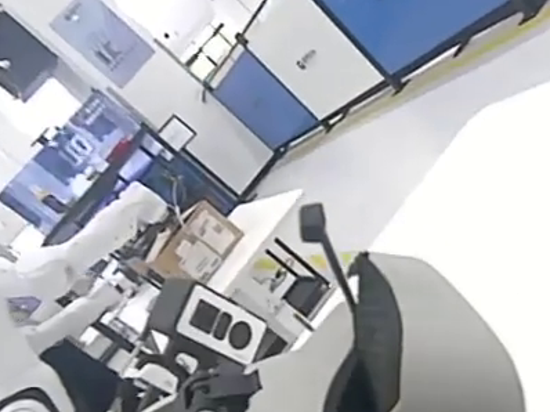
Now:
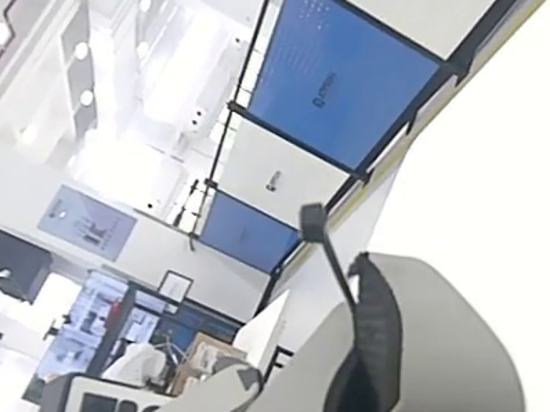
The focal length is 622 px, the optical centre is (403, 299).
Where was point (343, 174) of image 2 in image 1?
[377, 76]
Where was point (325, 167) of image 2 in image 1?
[361, 62]
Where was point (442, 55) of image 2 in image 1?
out of view
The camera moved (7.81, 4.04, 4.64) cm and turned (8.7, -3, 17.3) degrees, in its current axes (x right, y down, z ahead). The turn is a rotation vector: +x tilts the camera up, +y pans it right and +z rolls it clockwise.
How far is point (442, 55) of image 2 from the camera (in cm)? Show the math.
Same point in image 1: out of view, so can't triangulate
Depth ≈ 244.7 cm
